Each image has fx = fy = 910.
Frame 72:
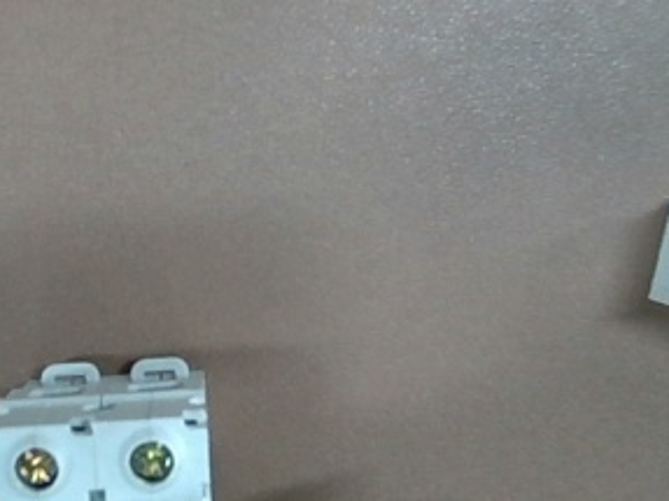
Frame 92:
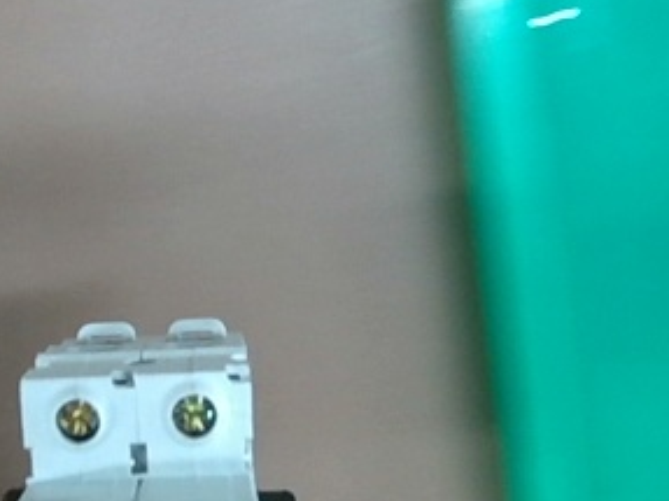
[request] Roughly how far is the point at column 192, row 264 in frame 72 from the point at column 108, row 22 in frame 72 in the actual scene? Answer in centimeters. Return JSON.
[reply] {"estimate_cm": 5}
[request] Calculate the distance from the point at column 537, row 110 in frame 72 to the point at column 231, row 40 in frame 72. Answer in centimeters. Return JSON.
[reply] {"estimate_cm": 6}
